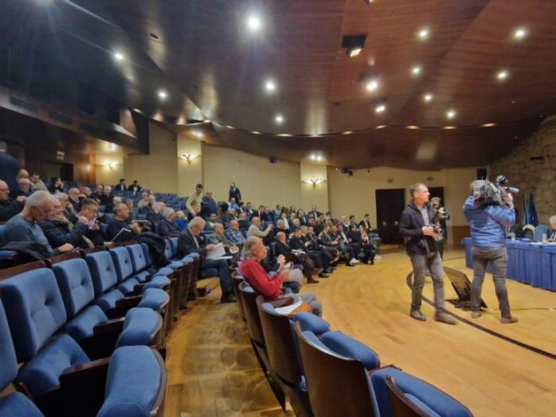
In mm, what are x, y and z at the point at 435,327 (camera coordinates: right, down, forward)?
(1300, 983, 3051)

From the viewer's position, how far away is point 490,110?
7.86m

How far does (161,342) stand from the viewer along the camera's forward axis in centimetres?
141

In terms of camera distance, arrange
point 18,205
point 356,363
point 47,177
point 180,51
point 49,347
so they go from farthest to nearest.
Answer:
1. point 47,177
2. point 180,51
3. point 18,205
4. point 49,347
5. point 356,363

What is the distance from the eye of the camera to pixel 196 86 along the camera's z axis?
7089 millimetres

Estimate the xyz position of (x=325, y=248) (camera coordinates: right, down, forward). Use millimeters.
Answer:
(916, 772, 7060)

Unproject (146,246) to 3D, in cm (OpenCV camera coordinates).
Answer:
(-122, 35, 341)

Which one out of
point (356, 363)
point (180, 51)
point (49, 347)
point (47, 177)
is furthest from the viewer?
point (47, 177)

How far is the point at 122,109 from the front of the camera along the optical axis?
38.0 feet

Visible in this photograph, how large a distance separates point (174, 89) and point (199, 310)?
6.73 metres

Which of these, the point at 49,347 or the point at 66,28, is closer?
the point at 49,347

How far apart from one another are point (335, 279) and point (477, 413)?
442cm

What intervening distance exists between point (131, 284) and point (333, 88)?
206 inches

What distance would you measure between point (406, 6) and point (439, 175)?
9826 millimetres

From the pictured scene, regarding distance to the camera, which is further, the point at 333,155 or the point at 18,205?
the point at 333,155

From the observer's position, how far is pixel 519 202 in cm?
999

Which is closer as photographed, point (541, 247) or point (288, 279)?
point (288, 279)

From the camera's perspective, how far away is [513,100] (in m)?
7.28

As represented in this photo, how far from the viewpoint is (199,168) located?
1275 cm

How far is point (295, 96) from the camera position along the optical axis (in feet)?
22.8

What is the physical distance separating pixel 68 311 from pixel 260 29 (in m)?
4.28

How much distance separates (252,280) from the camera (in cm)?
231

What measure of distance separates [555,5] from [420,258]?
3.43 m
